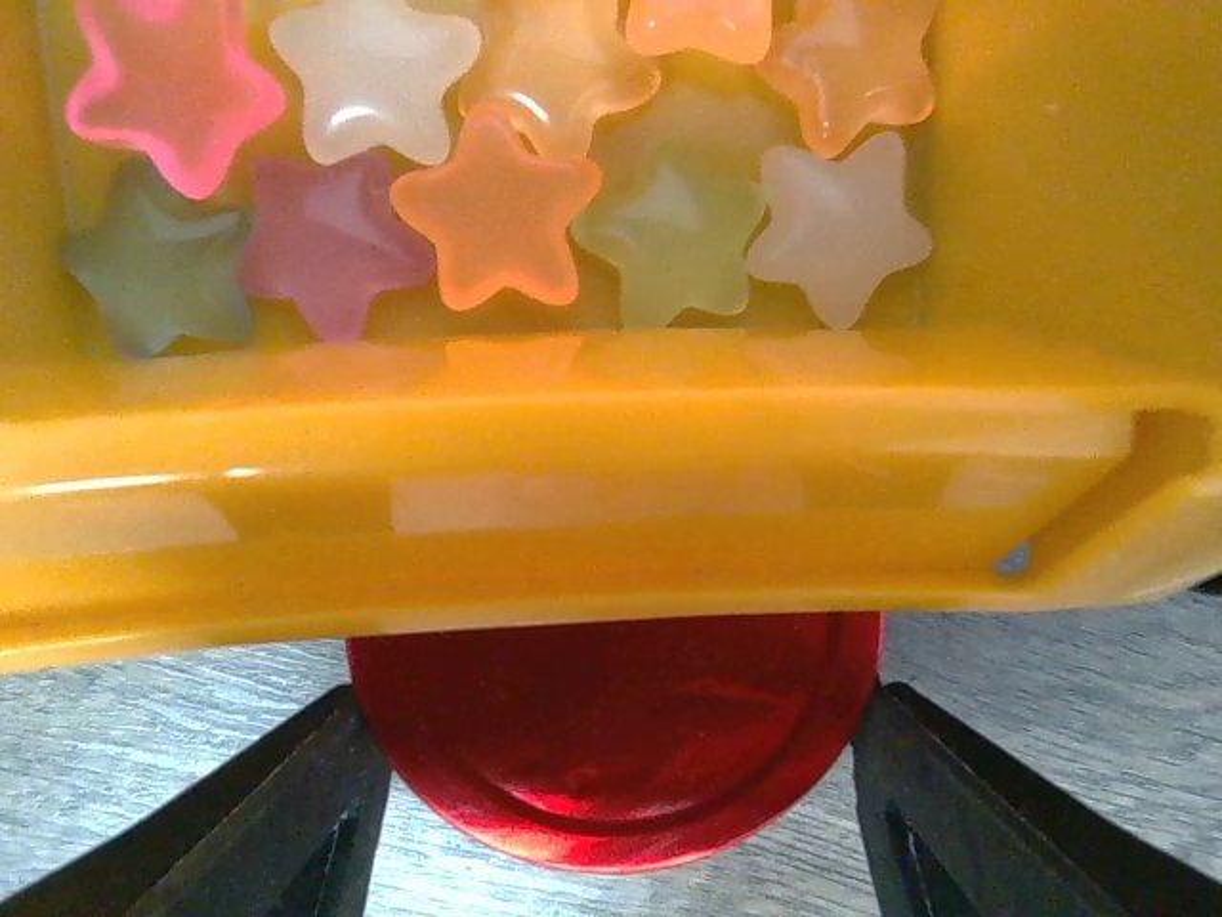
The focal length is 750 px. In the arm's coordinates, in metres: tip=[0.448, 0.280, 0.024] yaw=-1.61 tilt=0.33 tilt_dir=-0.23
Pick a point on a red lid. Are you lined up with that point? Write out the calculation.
Red lid: at (631, 746)
Spot straight below the gripper: (619, 727)
Offset right in the image ≈ 0.002 m
Offset up in the image ≈ 0.000 m
Image right, in the arm's axes = (cos(yaw), sin(yaw)) = (cos(-1.61), sin(-1.61)) = (-0.039, -0.999)
Image up, in the arm's axes = (-sin(yaw), cos(yaw)) = (0.999, -0.039)
Move = offset right × image right + offset up × image up = 0.002 × (-0.039, -0.999) + 0.000 × (0.999, -0.039) = (0.000, -0.002) m
Goal = tip + move = (0.448, 0.280) + (0.000, -0.002) = (0.448, 0.278) m
Distance to move = √(0.000² + (-0.002)²) = 0.002 m
Lined up (within 0.02 m)? 0.002 < 0.02, so yes
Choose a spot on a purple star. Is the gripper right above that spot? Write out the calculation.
Purple star: at (329, 247)
Spot straight below the gripper: (619, 727)
Offset right in the image ≈ -0.032 m
Offset up in the image ≈ 0.060 m
Image right, in the arm's axes = (cos(yaw), sin(yaw)) = (cos(-1.61), sin(-1.61)) = (-0.039, -0.999)
Image up, in the arm's axes = (-sin(yaw), cos(yaw)) = (0.999, -0.039)
Move = offset right × image right + offset up × image up = -0.032 × (-0.039, -0.999) + 0.060 × (0.999, -0.039) = (0.061, 0.030) m
Goal = tip + move = (0.448, 0.280) + (0.061, 0.030) = (0.509, 0.310) m
Distance to move = √(0.061² + 0.030²) = 0.068 m
Lined up (within 0.02 m)? 0.068 ≥ 0.02, so no
